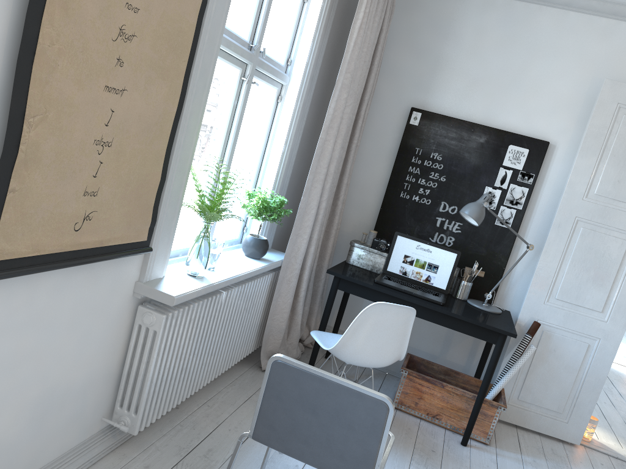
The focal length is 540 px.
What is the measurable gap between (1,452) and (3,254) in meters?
0.72

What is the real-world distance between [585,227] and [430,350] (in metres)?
1.36

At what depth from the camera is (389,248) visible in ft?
11.9

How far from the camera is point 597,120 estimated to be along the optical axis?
11.1 ft

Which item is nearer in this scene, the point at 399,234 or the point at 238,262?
the point at 238,262

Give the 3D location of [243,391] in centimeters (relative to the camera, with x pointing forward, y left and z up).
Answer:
(314, 40, -85)

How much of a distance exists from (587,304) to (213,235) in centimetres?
246

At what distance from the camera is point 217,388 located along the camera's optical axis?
10.1 ft

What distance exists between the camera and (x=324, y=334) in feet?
10.3

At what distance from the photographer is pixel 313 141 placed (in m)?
3.74

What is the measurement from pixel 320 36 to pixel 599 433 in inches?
137

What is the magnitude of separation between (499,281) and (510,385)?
737mm

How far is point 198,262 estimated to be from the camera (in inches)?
94.7

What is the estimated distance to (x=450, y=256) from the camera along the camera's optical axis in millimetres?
3508

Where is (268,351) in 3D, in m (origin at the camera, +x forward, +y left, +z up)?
(3.53, 0.29, -0.70)

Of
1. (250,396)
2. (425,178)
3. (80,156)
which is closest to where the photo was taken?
(80,156)

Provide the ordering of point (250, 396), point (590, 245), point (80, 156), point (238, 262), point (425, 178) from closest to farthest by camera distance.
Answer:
point (80, 156) → point (238, 262) → point (250, 396) → point (590, 245) → point (425, 178)

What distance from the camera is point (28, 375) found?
1.73 metres

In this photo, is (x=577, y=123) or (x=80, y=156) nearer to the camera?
(x=80, y=156)

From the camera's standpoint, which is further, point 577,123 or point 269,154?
point 577,123

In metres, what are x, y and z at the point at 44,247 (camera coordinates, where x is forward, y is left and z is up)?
(1.57, 0.78, -0.01)

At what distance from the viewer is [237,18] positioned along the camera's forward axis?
98.4 inches

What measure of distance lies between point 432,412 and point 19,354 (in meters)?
2.51
